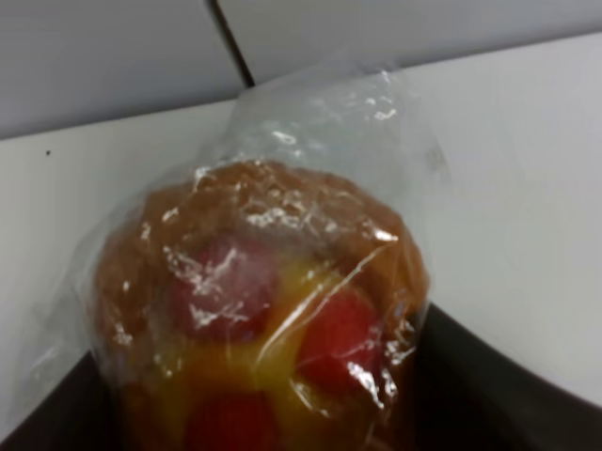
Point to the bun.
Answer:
[263,319]

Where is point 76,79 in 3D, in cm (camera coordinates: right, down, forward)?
(-7.8, -5.1, 19.9)

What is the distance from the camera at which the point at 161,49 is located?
0.190 meters

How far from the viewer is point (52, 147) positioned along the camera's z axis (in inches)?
8.82

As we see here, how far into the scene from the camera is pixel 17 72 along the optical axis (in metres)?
0.191

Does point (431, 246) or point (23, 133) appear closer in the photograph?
point (431, 246)

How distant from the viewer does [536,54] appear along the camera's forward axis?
0.651ft

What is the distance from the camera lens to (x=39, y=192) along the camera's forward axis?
0.712 ft

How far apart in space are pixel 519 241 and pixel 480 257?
0.042ft

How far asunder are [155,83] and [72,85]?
28mm

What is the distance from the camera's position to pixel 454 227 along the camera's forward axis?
18.1 centimetres

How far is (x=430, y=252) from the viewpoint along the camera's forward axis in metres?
0.180

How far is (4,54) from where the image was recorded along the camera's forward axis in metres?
0.183

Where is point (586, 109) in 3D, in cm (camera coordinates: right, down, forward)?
(9.2, -3.8, 18.8)

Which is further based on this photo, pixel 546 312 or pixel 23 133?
pixel 23 133

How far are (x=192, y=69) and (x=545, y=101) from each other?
0.120m

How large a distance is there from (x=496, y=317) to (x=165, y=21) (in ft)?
0.442
